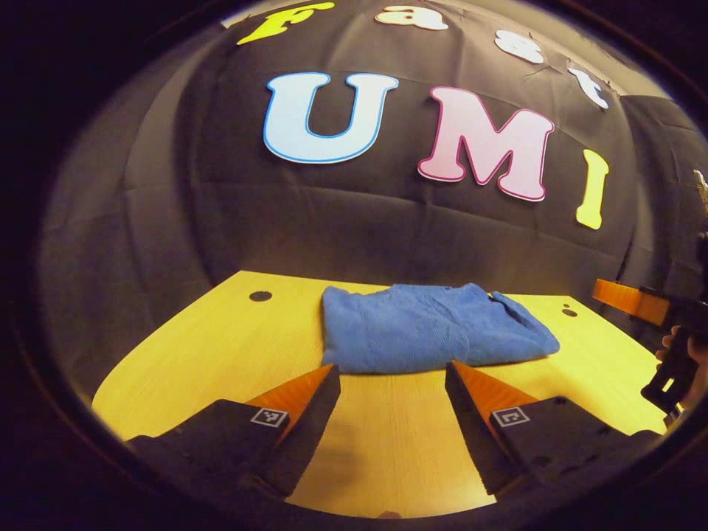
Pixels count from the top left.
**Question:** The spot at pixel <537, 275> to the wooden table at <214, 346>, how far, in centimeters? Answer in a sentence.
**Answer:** Measured in 3D, the distance from the spot at pixel <537, 275> to the wooden table at <214, 346> is 81.3 cm.

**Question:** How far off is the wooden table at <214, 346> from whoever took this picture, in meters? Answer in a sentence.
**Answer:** From where the picture was taken, the wooden table at <214, 346> is about 0.327 m away.

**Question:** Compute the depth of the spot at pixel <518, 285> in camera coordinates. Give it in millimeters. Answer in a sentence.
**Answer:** The distance from the camera to the spot at pixel <518, 285> is 564 mm.

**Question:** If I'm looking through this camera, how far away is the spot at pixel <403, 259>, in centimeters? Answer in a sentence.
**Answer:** The camera sees the spot at pixel <403, 259> at a depth of 57.2 cm.

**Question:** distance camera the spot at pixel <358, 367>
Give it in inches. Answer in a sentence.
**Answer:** The camera sees the spot at pixel <358, 367> at a depth of 11.5 in.

